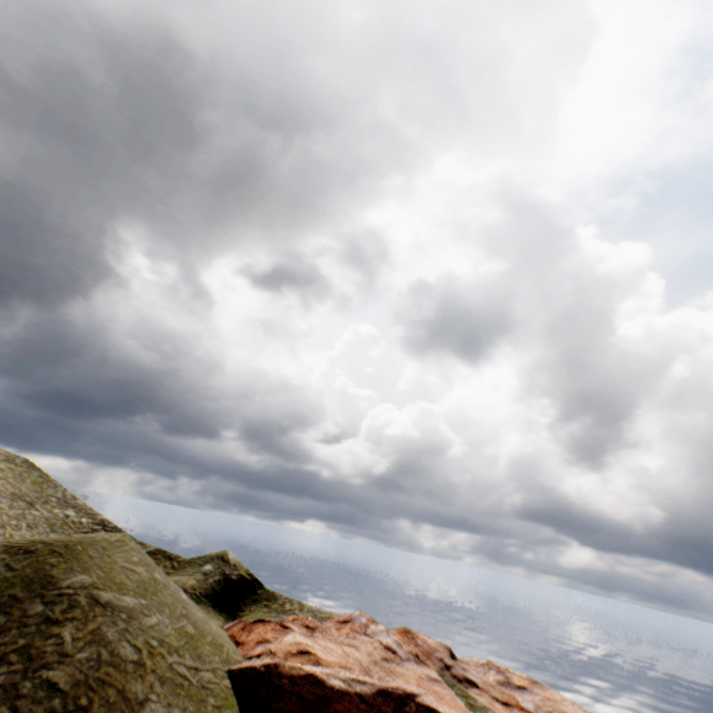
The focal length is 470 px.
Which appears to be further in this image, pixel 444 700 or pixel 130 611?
pixel 444 700

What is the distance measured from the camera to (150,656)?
61.1ft

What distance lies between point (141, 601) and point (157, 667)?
3636 millimetres

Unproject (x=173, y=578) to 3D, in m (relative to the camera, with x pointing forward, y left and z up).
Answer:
(37.92, 15.70, -19.35)

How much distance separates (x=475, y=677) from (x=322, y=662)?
22215 mm

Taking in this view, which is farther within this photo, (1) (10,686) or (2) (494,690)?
(2) (494,690)

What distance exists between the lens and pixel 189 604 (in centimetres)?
2512

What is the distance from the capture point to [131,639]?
61.2 feet

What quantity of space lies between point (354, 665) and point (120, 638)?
14735mm

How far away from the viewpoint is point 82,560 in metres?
21.5

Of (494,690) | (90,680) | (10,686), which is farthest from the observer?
(494,690)

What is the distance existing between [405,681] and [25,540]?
936 inches

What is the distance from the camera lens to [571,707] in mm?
39625

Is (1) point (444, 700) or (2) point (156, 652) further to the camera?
(1) point (444, 700)

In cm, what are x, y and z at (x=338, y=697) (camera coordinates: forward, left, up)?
(2116, 90, -1684)

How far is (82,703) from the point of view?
15538 millimetres

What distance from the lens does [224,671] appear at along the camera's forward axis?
70.8 ft

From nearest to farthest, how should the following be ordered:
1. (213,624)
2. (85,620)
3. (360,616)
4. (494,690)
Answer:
1. (85,620)
2. (213,624)
3. (360,616)
4. (494,690)

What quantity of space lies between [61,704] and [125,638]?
3.44m

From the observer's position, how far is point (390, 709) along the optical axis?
21061mm

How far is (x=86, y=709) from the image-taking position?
50.7ft

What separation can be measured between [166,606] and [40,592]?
19.0 ft

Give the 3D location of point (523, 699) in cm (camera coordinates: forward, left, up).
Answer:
(3832, -1462, -3042)
